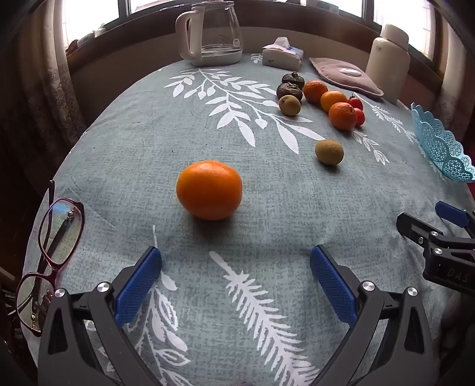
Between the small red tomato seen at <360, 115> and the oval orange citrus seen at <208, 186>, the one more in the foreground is the oval orange citrus.
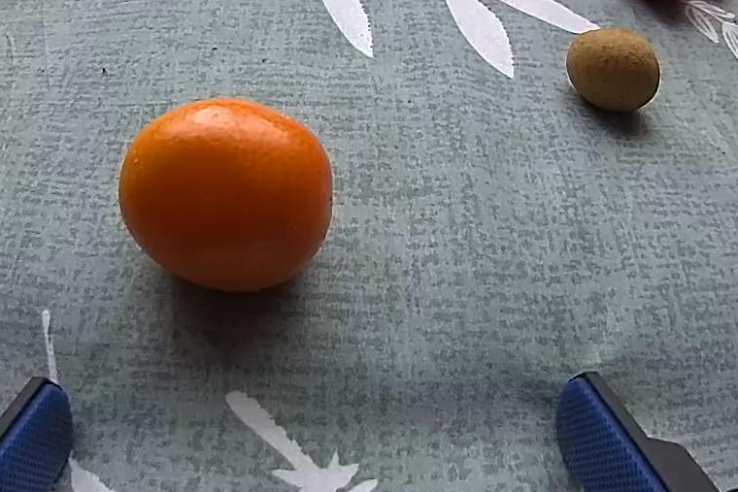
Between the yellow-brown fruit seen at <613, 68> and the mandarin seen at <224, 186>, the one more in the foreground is the mandarin.
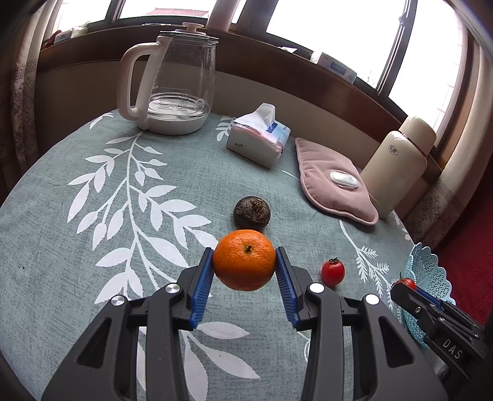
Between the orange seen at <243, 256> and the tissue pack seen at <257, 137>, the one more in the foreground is the orange.
